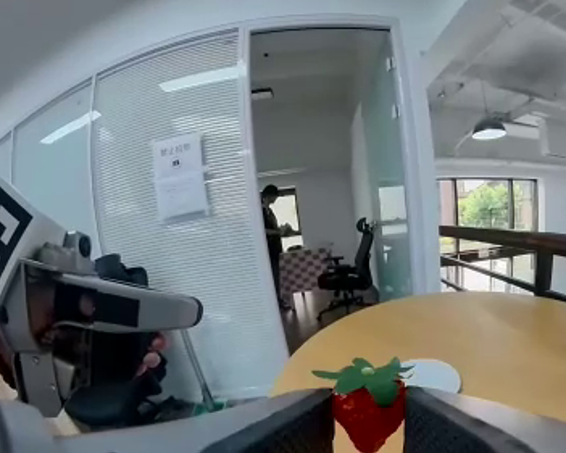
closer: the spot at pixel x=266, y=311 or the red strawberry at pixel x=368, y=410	the red strawberry at pixel x=368, y=410
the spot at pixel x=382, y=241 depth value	1.95 metres
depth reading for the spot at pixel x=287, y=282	3.10 metres
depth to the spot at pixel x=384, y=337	0.60 metres
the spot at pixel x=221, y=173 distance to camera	1.48 metres
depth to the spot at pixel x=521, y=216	4.08 metres
